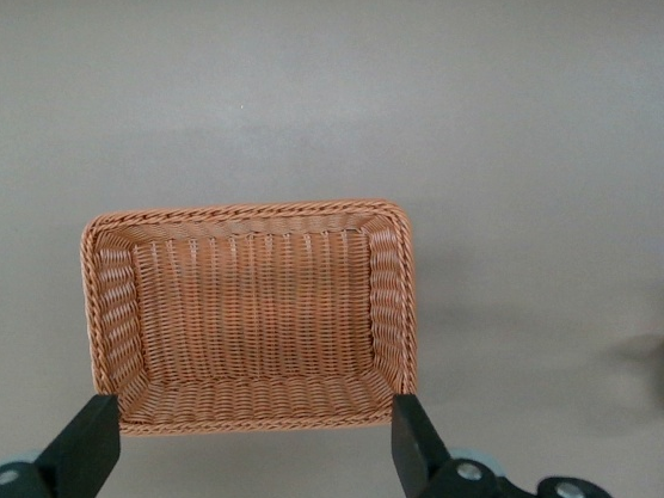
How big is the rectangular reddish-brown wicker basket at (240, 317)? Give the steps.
Real span: about 34.0 cm
Opposite edges: (89, 324), (413, 310)
Apparent span = sqrt((413 - 89)^2 + (324 - 310)^2) = 324 px
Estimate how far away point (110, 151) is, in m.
0.533
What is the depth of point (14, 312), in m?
0.551
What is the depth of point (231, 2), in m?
0.516
